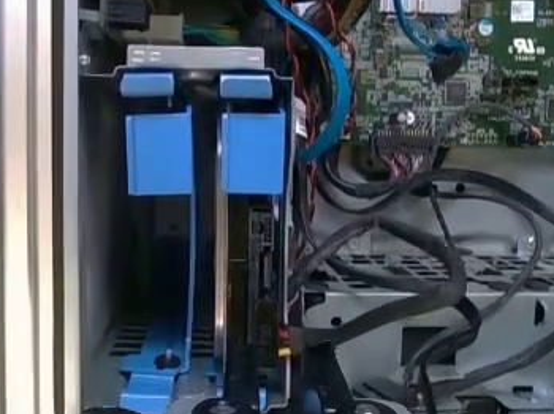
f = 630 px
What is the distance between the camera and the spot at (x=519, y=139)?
0.342 meters

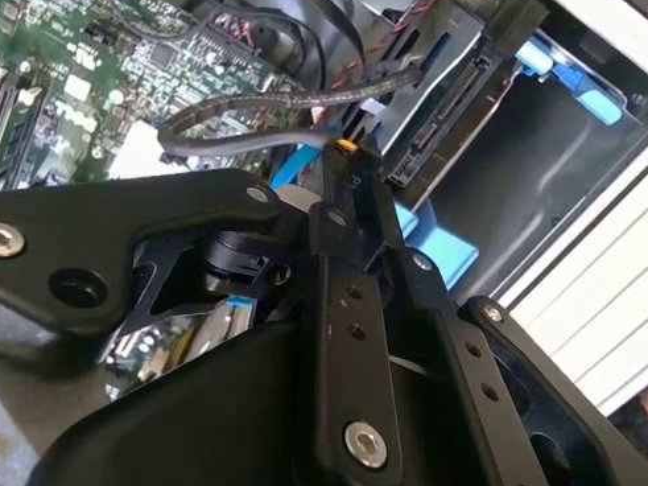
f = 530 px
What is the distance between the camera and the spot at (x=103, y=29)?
0.292 meters

